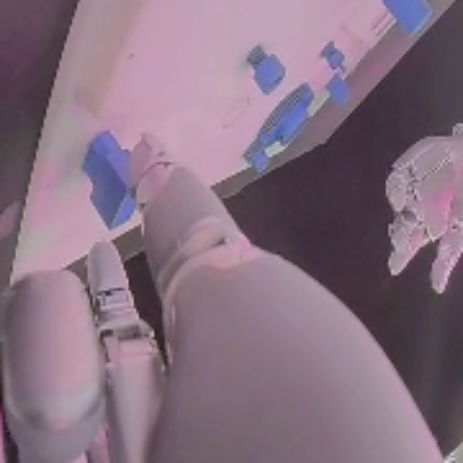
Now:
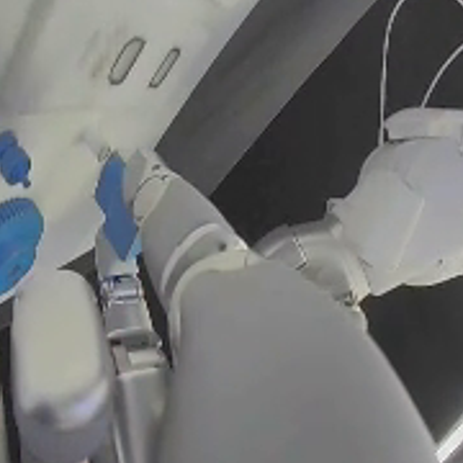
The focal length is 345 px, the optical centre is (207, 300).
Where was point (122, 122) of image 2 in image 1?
[350, 62]
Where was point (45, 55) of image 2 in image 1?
[370, 17]
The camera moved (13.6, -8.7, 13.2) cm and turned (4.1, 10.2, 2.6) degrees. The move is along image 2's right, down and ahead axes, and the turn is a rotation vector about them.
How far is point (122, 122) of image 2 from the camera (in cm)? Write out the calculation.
Match in image 1: (350, 62)
Lens distortion: too large to triangulate
Depth by eye: about 20.7 cm
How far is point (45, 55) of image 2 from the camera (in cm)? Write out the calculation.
Match in image 1: (370, 17)
Lens distortion: too large to triangulate
Depth by eye: about 10.8 cm
